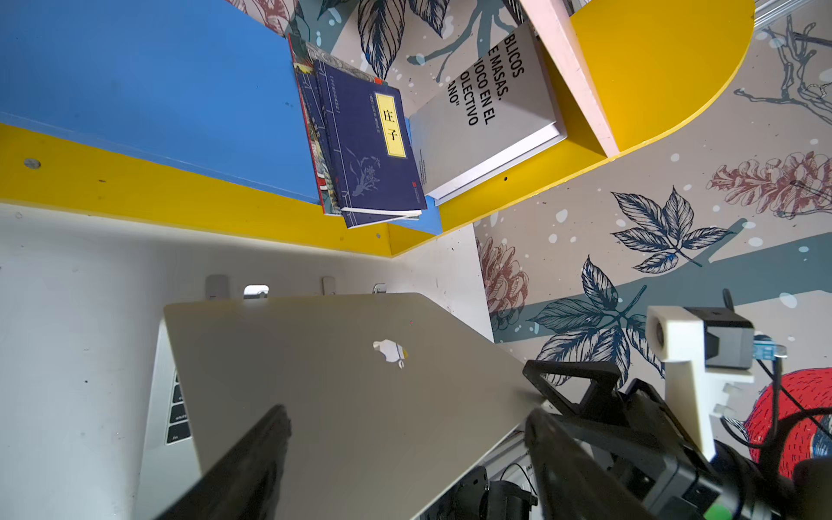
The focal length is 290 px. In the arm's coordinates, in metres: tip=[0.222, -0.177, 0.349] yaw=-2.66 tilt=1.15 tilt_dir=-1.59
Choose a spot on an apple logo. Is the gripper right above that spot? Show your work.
Apple logo: at (388, 347)
Going straight down, the gripper lands at: (220, 414)
Error right in the image: about 0.110 m
Error up in the image: about 0.051 m
Image right, in the arm's axes = (cos(yaw), sin(yaw)) = (cos(-2.66), sin(-2.66)) = (-0.886, -0.463)
Image up, in the arm's axes = (-sin(yaw), cos(yaw)) = (0.463, -0.886)
Move = error right * image right + error up * image up = 0.110 * (-0.886, -0.463) + 0.051 * (0.463, -0.886) = (-0.074, -0.096) m
Goal = tip + move = (0.222, -0.177) + (-0.074, -0.096) = (0.148, -0.273) m
Distance to move = sqrt((-0.074)^2 + (-0.096)^2) = 0.121 m
Lined up (within 0.02 m)? 0.121 >= 0.02, so no
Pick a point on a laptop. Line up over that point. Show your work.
Laptop: at (400, 392)
Going straight down, the gripper lands at: (220, 414)
Error right in the image: about 0.090 m
Error up in the image: about 0.013 m
Image right, in the arm's axes = (cos(yaw), sin(yaw)) = (cos(-2.66), sin(-2.66)) = (-0.886, -0.463)
Image up, in the arm's axes = (-sin(yaw), cos(yaw)) = (0.463, -0.886)
Move = error right * image right + error up * image up = 0.090 * (-0.886, -0.463) + 0.013 * (0.463, -0.886) = (-0.074, -0.053) m
Goal = tip + move = (0.222, -0.177) + (-0.074, -0.053) = (0.148, -0.230) m
Distance to move = sqrt((-0.074)^2 + (-0.053)^2) = 0.091 m
Already lined up (within 0.02 m)? 0.091 >= 0.02, so no
